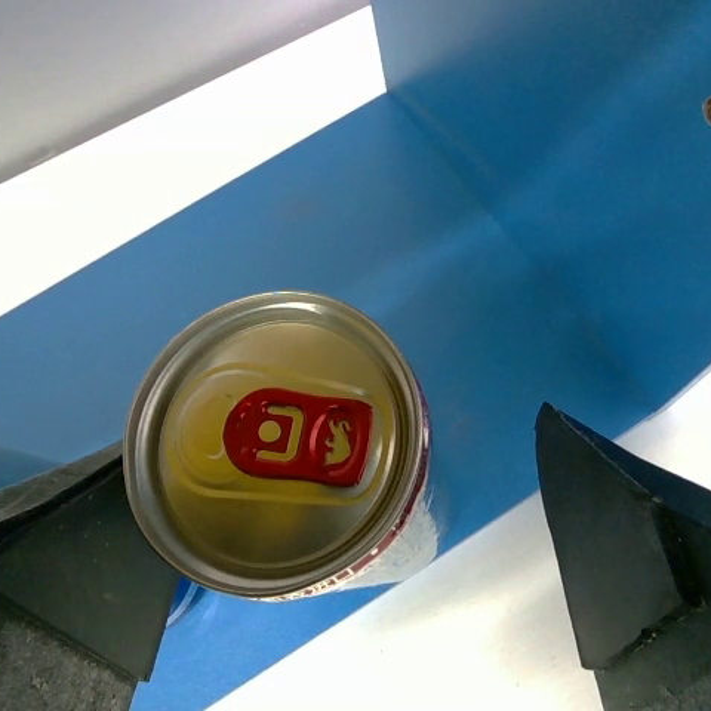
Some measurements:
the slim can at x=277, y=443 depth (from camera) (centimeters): 9.3
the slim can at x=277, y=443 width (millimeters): 50
